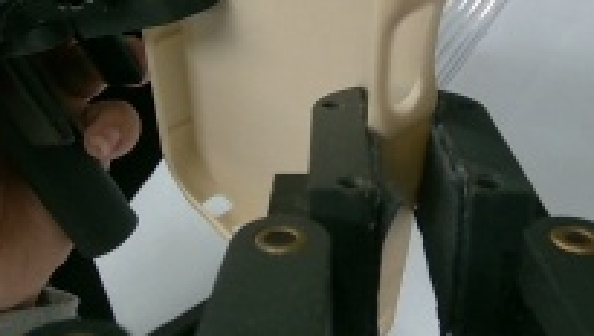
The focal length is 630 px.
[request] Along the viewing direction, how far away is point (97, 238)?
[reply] ~0.245 meters
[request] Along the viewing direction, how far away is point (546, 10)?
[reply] ~0.285 meters
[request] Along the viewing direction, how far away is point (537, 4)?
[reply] ~0.290 meters
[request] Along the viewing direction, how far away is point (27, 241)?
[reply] ~0.263 meters
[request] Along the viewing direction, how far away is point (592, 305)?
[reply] ~0.059 meters
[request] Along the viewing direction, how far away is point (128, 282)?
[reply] ~0.466 meters
